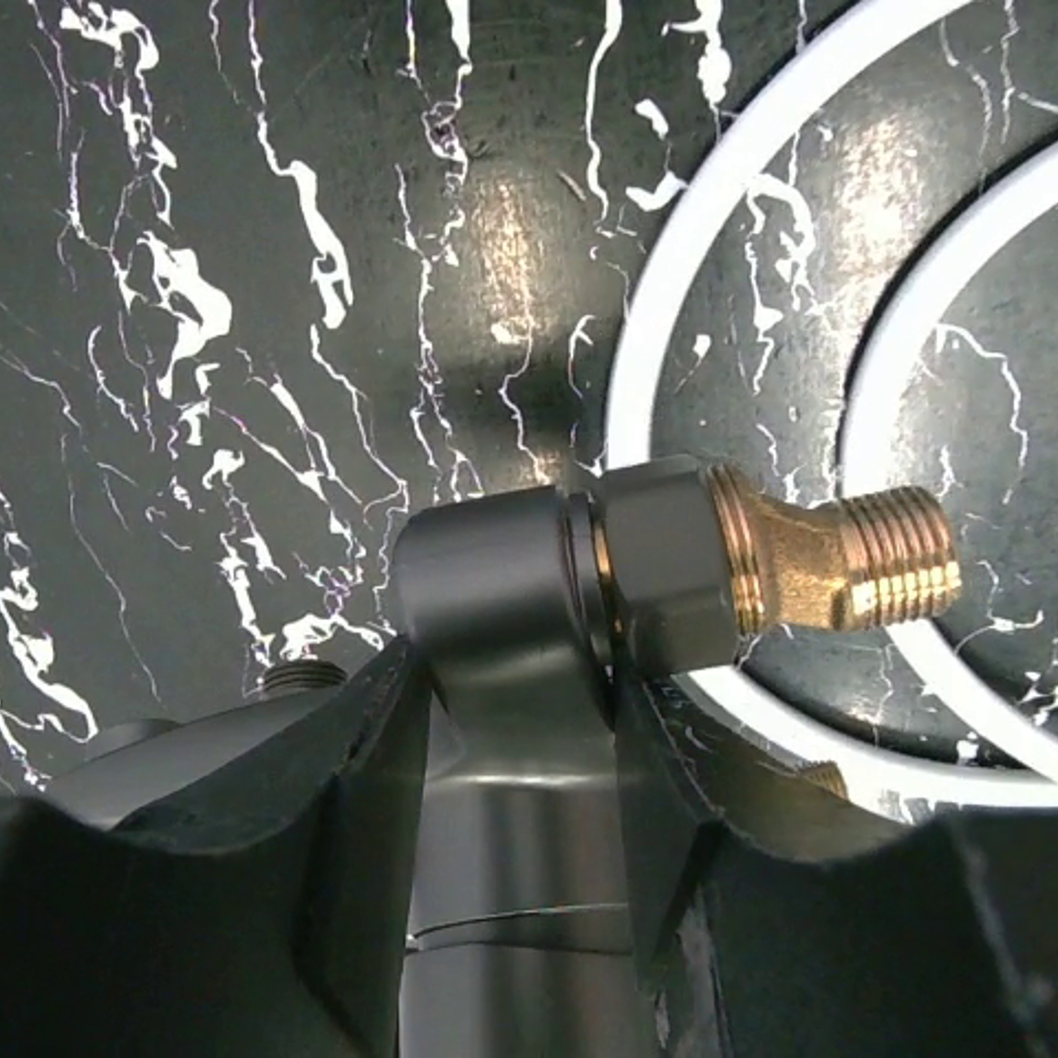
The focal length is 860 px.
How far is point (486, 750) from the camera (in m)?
0.143
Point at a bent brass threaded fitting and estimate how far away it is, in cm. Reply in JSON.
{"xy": [860, 563], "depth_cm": 12.1}
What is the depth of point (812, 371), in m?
0.269
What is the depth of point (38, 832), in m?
0.036
